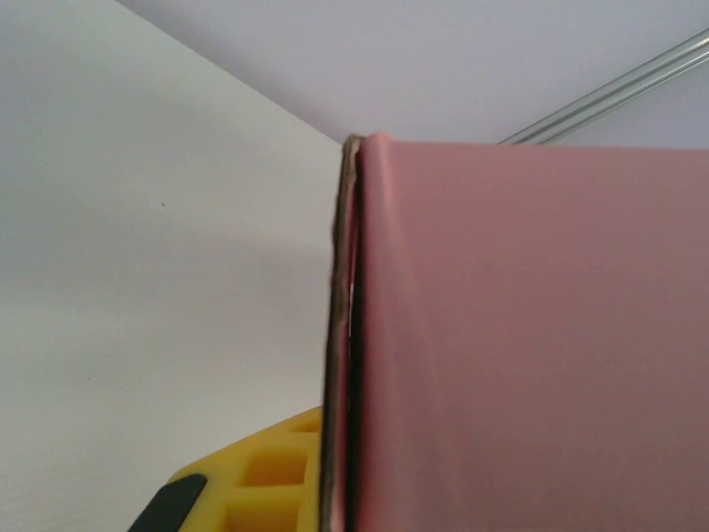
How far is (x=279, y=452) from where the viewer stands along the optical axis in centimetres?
7.1

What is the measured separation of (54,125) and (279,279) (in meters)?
0.185

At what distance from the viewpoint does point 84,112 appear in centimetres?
26.7

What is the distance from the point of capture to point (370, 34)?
45.8 centimetres

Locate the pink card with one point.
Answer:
(522, 334)

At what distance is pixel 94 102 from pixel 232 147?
12.3 centimetres

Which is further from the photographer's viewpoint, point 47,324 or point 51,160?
point 51,160

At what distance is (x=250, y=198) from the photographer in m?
0.375

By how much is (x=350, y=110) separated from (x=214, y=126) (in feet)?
0.785

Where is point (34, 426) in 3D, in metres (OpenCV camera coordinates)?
(-0.131, 0.066, 0.178)

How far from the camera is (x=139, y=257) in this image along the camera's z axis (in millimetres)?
256

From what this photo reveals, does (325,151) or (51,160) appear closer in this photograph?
(51,160)

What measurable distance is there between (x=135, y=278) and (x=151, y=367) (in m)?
0.052

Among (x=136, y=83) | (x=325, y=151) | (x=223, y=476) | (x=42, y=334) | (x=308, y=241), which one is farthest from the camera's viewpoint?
(x=325, y=151)

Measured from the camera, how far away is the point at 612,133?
26.62 inches

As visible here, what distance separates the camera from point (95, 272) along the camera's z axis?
23.0 centimetres

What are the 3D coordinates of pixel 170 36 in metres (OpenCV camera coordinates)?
(-0.159, -0.202, 0.378)

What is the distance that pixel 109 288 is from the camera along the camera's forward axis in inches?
9.12
